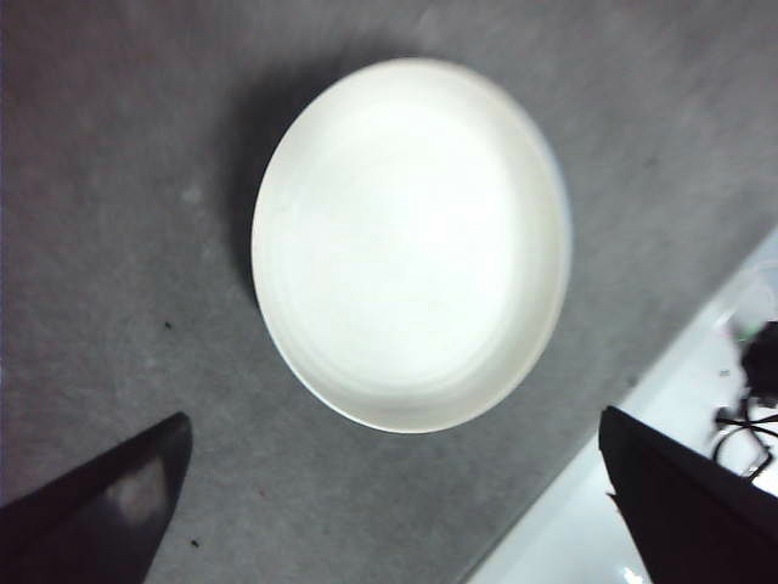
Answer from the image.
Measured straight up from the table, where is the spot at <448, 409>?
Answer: ~0.022m
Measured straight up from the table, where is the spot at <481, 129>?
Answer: ~0.017m
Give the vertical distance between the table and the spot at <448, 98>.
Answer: ~0.020m
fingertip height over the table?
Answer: ~0.207m
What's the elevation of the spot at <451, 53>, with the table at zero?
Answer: ~0.000m
